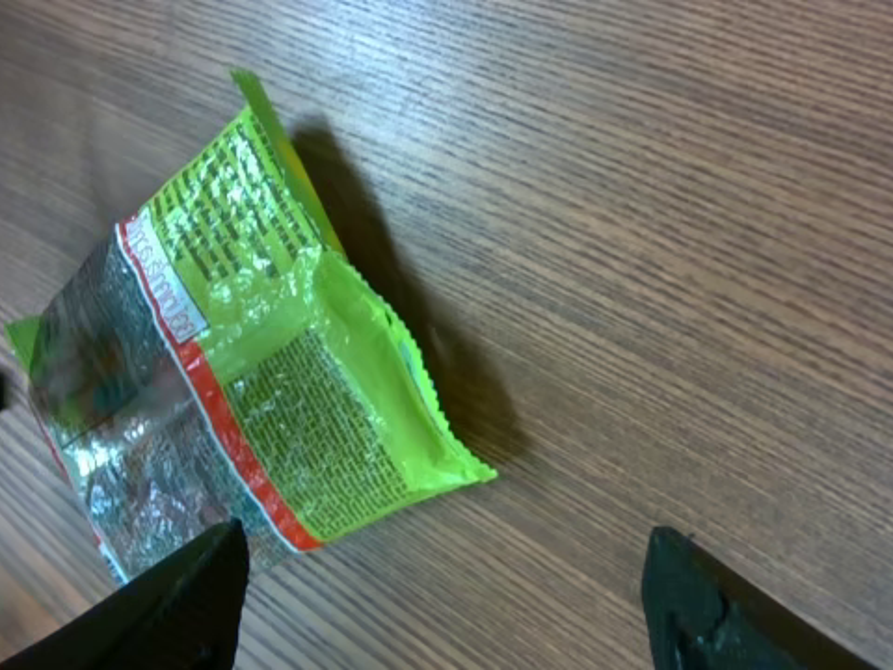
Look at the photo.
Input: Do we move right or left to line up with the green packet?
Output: Left
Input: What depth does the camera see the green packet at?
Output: 18.8 centimetres
